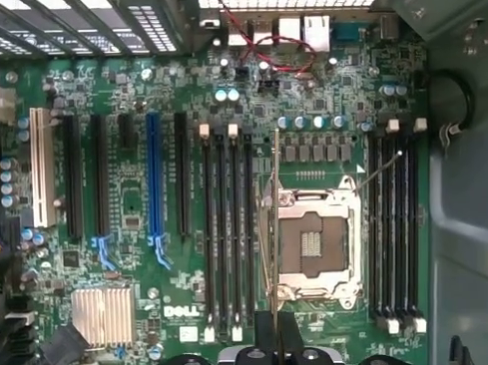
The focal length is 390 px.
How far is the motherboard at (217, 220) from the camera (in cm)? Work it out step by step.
Real size ~ 30.7 cm
Endpoints: (22, 236), (427, 204)
Apparent size = sqrt((427 - 22)**2 + (236 - 204)**2) = 406 px
Distance from the camera = focal length * real size / apparent size = 390 * 30.7 / 406 = 29.5 cm
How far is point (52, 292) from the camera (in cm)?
30.0
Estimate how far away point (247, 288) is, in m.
0.301
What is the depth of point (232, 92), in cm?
29.0
